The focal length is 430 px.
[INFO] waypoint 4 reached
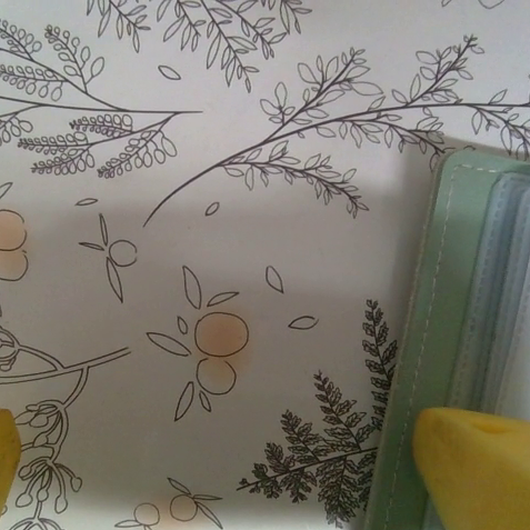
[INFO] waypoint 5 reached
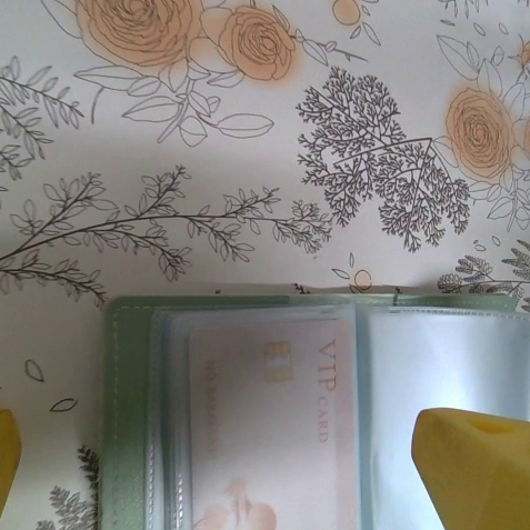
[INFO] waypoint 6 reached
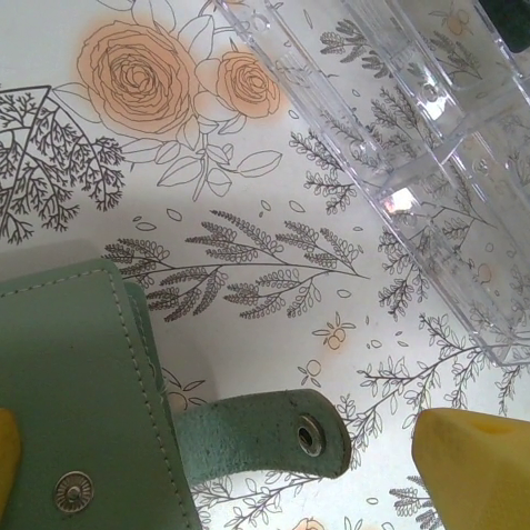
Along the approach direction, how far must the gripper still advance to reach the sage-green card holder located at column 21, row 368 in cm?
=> 0.8 centimeters
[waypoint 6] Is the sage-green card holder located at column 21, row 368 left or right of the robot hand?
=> left
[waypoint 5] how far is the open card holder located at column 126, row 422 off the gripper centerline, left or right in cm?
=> 3.0 centimeters left
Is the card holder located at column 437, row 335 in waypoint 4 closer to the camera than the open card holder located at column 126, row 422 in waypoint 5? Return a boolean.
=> true
